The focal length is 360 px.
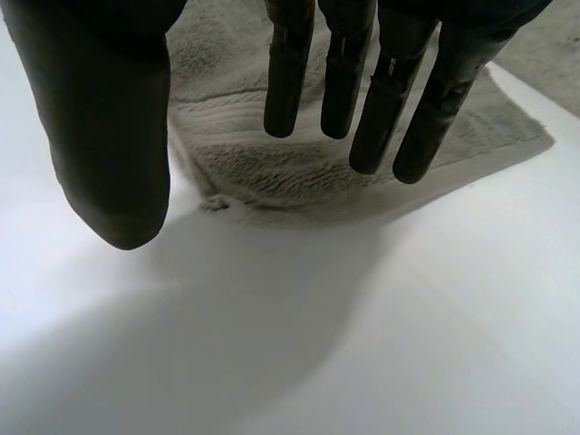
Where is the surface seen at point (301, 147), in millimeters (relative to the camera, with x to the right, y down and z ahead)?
(8, -36, 191)

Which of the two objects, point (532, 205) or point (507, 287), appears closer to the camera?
point (507, 287)

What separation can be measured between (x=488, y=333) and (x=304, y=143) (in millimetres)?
129

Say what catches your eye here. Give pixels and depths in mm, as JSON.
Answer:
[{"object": "towel", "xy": [272, 172], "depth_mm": 170}]

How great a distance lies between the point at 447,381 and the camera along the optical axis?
0.451ft

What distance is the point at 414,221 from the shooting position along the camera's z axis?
0.195 meters

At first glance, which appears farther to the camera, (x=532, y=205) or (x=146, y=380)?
(x=532, y=205)

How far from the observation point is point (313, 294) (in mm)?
141

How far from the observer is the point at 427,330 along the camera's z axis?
0.150 m

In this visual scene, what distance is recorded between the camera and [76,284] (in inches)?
4.47

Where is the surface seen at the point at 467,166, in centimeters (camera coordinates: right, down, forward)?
(13.1, -3.5, 25.8)

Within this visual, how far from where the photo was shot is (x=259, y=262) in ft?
0.466

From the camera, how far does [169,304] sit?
0.120 meters

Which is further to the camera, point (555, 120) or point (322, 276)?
point (555, 120)

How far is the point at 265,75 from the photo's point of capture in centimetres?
20.5

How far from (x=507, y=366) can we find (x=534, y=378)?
0.014 meters

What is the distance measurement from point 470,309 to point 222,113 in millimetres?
155
